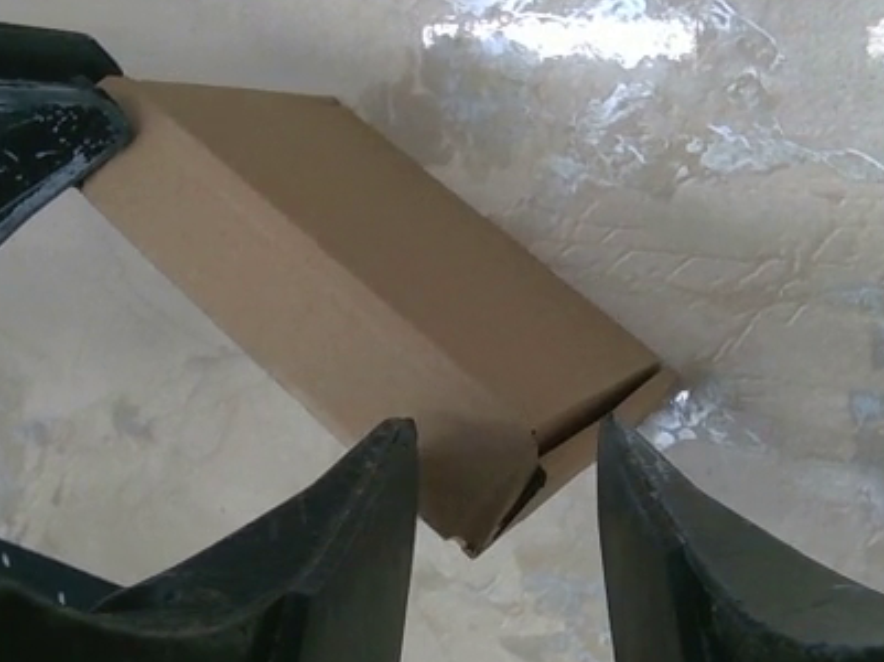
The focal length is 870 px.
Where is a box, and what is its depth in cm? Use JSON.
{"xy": [329, 254], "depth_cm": 17.3}
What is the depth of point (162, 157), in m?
0.18
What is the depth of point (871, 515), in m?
0.21
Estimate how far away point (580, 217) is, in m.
0.23
